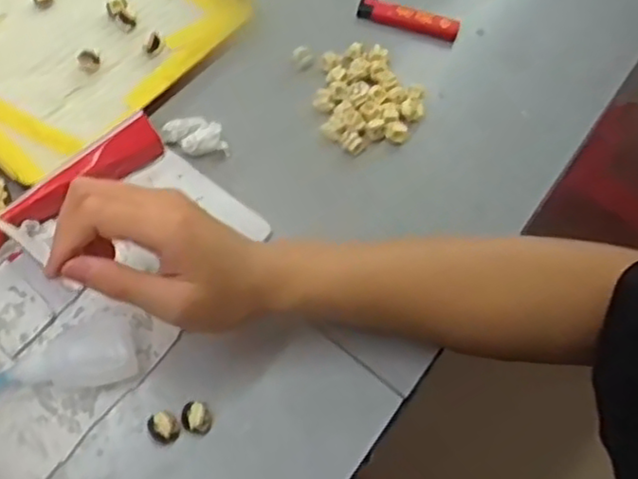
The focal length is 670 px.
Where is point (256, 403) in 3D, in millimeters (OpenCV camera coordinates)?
(-39, 93, 408)

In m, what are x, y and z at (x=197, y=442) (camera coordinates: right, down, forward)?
(-0.072, 0.113, 0.395)

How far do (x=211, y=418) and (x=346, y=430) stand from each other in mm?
77

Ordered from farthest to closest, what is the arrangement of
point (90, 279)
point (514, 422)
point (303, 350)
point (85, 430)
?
1. point (514, 422)
2. point (303, 350)
3. point (85, 430)
4. point (90, 279)

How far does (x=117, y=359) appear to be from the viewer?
1.270ft

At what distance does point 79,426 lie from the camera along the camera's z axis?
1.251 feet

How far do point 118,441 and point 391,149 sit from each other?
262mm

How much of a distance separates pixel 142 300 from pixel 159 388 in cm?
8.7

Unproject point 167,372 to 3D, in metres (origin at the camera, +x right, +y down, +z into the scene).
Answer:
(-0.092, 0.078, 0.403)

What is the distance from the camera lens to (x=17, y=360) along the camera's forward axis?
384 mm

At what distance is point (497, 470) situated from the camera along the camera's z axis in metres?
0.82

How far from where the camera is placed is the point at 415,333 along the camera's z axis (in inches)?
16.51

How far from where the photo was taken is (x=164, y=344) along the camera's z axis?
0.41m

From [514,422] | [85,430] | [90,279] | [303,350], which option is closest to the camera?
[90,279]

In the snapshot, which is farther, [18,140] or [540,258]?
[18,140]

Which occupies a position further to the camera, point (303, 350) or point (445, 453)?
point (445, 453)

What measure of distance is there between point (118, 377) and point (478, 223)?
0.26m

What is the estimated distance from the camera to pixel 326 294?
391 mm

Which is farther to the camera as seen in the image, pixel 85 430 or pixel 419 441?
pixel 419 441

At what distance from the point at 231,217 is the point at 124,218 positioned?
0.13 meters

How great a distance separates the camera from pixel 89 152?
0.43 m

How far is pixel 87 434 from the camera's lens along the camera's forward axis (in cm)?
38.1

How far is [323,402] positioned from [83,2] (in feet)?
1.16
